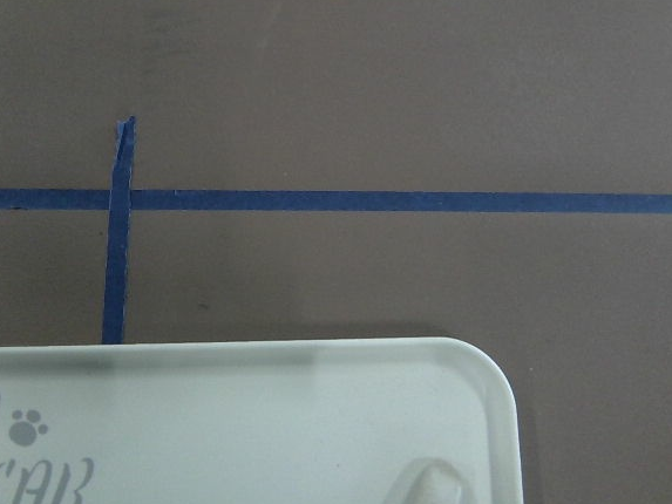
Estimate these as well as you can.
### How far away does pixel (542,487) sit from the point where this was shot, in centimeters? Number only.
25

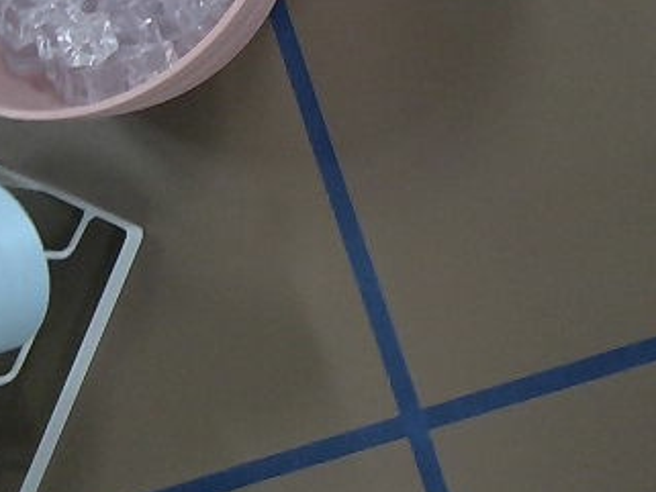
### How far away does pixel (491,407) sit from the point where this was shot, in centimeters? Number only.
42

